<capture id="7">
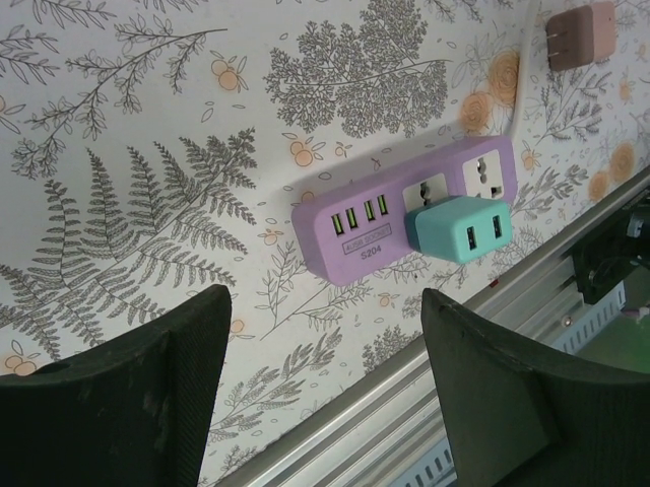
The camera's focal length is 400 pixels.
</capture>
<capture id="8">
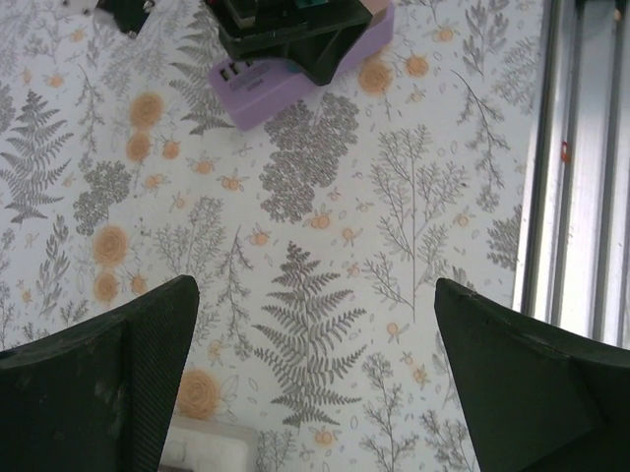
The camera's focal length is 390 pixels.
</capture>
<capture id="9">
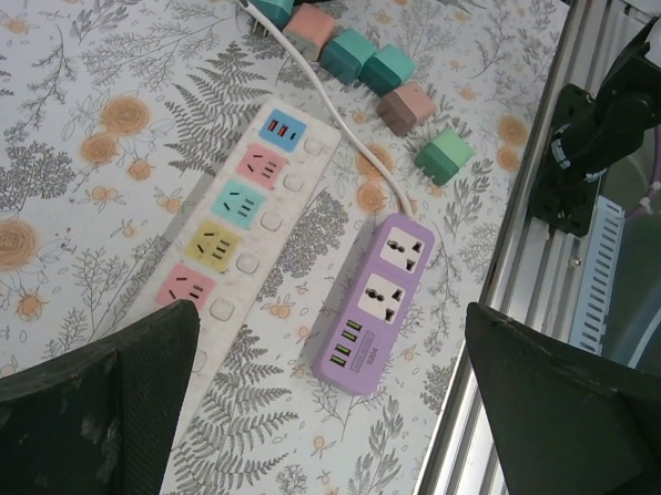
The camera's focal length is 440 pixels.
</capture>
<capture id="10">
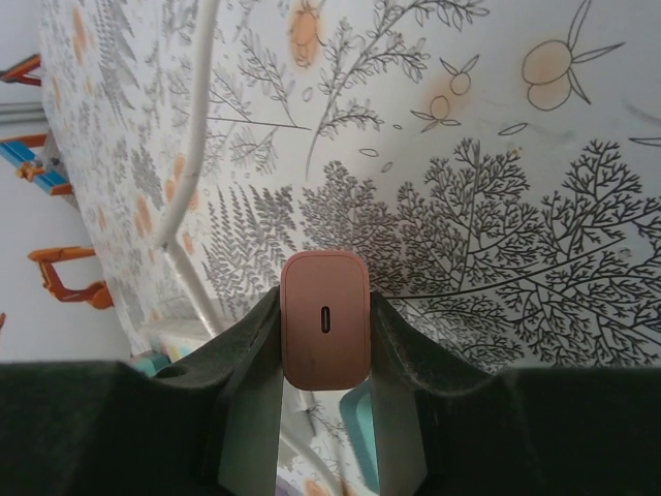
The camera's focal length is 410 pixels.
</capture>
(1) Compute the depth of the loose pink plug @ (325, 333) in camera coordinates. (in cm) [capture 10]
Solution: 12.3 cm
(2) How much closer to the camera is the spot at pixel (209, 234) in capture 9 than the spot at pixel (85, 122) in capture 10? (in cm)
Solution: 17.1 cm
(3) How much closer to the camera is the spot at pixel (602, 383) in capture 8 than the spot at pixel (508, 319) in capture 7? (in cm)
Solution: 29.3 cm
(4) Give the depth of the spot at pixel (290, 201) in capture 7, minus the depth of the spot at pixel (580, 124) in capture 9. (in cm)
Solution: -21.3 cm
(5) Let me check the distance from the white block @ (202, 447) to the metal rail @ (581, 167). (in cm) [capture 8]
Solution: 38.2 cm
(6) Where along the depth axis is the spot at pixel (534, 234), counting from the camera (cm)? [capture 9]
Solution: 46.3 cm
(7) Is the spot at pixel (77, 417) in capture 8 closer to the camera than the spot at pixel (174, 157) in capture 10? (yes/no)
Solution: Yes
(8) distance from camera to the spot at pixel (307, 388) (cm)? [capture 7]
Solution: 27.1 cm
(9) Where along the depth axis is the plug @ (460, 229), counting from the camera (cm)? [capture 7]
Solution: 20.4 cm
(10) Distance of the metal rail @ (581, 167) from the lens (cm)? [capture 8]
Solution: 30.7 cm
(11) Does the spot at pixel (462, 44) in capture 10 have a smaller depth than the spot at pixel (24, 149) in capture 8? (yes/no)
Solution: Yes
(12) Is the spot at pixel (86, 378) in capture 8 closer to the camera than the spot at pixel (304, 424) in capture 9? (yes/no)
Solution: Yes
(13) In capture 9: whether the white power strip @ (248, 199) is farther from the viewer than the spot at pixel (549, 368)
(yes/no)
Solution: Yes
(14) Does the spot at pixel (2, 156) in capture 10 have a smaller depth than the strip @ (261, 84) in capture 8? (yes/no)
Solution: No
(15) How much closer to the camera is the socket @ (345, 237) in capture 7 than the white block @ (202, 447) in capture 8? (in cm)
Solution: 8.5 cm
